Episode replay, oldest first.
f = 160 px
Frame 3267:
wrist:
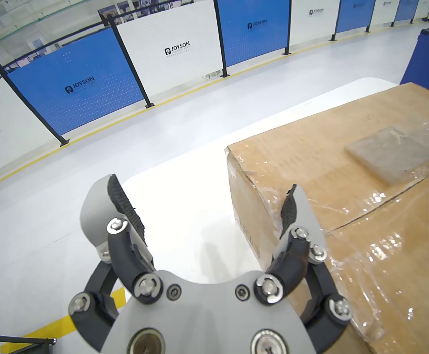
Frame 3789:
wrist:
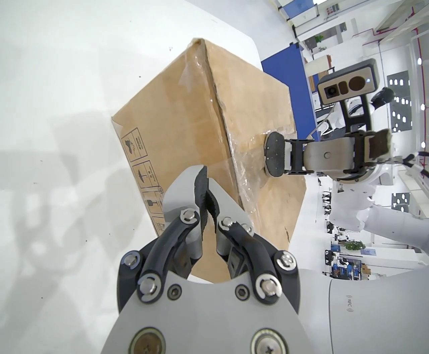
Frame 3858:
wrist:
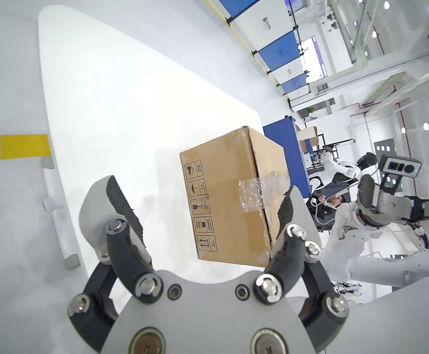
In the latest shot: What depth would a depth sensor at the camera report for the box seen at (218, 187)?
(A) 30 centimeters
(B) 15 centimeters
A

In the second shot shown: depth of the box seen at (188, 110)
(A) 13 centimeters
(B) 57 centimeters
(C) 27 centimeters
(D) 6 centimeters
A

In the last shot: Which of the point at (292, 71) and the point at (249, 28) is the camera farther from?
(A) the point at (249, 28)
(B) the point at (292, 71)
B

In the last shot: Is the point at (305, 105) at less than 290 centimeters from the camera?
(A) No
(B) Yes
A

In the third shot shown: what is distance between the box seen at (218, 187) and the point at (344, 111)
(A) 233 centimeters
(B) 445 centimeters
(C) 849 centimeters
C

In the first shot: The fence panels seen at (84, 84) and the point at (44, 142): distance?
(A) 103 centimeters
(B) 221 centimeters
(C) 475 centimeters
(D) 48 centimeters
A

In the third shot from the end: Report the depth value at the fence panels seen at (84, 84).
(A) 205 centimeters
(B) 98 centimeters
A

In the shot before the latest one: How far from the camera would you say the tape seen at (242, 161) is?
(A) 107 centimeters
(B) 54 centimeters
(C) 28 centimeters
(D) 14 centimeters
D

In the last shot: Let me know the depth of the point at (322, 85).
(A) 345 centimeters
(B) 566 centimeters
B

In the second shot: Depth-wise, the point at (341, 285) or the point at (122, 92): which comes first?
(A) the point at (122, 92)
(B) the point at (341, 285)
A

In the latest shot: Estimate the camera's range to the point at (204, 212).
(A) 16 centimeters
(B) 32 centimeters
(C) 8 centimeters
B

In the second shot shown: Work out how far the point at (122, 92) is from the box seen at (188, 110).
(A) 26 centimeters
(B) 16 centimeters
B

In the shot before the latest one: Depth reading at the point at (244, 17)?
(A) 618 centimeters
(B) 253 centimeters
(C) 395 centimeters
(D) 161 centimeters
B

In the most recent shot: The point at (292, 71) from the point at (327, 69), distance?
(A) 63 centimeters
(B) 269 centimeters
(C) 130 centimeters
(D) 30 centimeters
C

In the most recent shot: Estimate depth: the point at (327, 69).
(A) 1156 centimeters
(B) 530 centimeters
B

